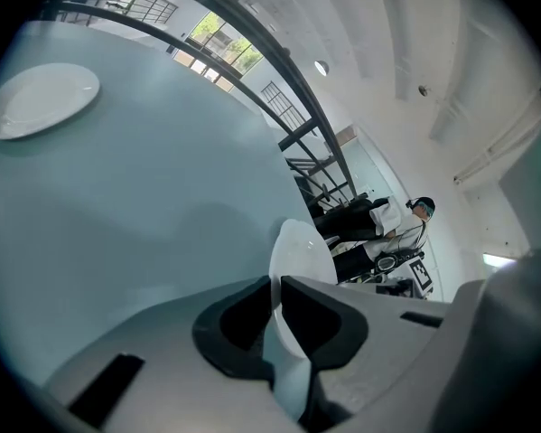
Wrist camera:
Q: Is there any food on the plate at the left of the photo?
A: No, that plate is empty.
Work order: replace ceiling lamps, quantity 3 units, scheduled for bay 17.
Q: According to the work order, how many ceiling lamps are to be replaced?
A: The work order calls for 3 units to be replaced.
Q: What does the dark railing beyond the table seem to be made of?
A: Painted metal
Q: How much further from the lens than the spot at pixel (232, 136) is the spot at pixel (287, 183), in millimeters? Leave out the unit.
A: 124
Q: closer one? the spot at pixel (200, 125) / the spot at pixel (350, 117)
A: spot at pixel (200, 125)
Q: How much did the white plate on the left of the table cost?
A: The photo can't show what the plate cost.
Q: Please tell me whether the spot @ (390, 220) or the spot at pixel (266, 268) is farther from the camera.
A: spot @ (390, 220)
